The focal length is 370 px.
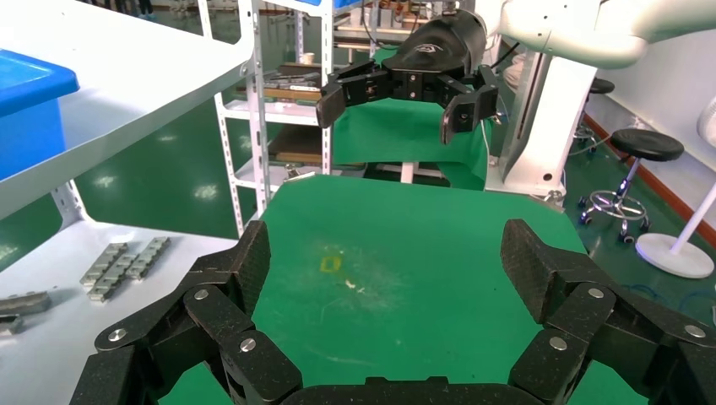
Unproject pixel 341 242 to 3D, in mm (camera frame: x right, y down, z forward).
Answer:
(-30, 61, 629)

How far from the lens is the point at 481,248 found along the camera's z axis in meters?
0.634

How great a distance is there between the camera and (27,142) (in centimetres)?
29.8

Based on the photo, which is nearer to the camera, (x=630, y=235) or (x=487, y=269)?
(x=487, y=269)

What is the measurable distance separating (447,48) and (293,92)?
1193mm

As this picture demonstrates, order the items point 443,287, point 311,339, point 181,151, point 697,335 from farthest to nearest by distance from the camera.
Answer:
point 181,151, point 443,287, point 311,339, point 697,335

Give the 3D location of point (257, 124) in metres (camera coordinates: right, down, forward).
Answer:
(-0.173, -0.141, 0.625)

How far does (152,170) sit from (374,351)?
2.447 meters

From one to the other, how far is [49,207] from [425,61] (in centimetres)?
254.2

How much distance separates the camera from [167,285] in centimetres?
67.1

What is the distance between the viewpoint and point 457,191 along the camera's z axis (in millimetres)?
796

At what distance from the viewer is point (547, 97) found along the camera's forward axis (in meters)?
1.554

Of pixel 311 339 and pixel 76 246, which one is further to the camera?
pixel 76 246

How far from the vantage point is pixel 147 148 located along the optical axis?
2678 millimetres

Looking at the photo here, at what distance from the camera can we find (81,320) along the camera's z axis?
1.960 ft

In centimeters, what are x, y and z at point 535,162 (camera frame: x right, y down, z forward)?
(82.3, -20.8, 170.4)

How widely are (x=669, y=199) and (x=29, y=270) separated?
10.262 ft

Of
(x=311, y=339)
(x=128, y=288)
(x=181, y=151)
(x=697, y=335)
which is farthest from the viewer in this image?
(x=181, y=151)

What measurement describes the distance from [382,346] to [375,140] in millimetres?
1019

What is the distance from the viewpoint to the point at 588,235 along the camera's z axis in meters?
2.091

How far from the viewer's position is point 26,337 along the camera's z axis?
564 mm

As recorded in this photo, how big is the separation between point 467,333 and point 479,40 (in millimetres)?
356

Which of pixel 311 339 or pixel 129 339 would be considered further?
pixel 311 339
